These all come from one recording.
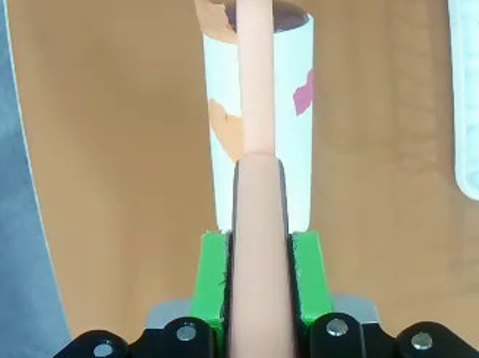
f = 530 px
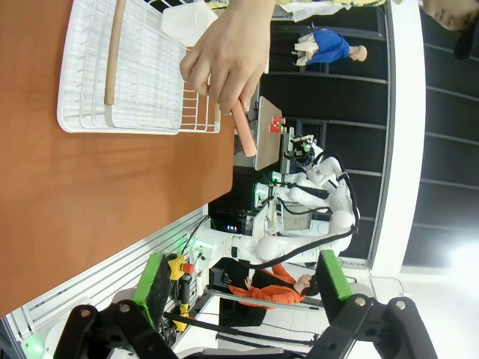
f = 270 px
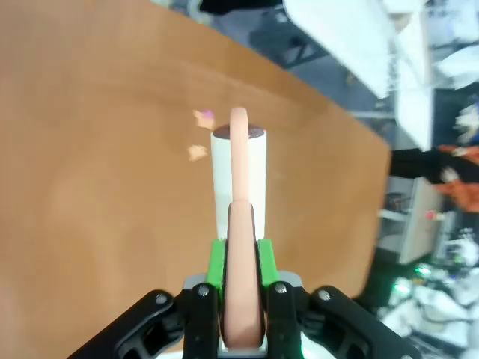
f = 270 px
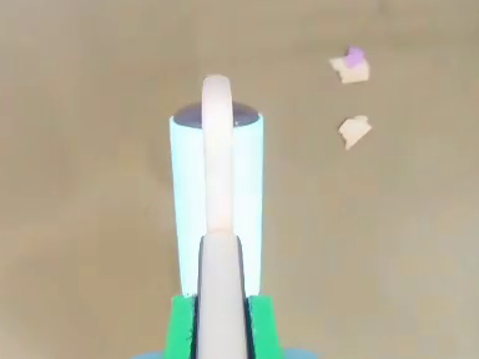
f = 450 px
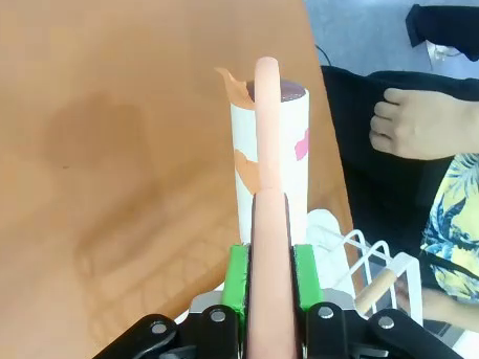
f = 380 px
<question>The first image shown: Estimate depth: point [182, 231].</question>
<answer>around 0.460 m</answer>
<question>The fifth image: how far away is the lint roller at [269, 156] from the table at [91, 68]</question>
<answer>around 0.159 m</answer>
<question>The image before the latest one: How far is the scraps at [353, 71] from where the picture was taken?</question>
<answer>around 0.382 m</answer>
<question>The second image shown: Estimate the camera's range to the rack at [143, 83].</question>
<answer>around 0.584 m</answer>
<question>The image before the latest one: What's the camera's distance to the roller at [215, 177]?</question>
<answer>around 0.163 m</answer>
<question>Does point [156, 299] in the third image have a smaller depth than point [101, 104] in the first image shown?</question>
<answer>yes</answer>
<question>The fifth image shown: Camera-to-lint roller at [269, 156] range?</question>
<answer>around 0.165 m</answer>
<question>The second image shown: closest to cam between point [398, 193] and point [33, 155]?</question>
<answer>point [33, 155]</answer>
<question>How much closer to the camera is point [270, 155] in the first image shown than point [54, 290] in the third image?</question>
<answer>0.141 m</answer>
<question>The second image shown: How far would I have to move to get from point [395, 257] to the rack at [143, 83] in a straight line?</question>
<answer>around 5.334 m</answer>
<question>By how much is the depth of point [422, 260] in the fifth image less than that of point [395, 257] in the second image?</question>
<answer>3.956 m</answer>
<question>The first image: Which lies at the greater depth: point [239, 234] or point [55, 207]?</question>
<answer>point [55, 207]</answer>
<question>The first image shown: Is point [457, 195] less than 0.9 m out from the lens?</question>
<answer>yes</answer>
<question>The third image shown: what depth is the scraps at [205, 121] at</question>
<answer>around 0.427 m</answer>
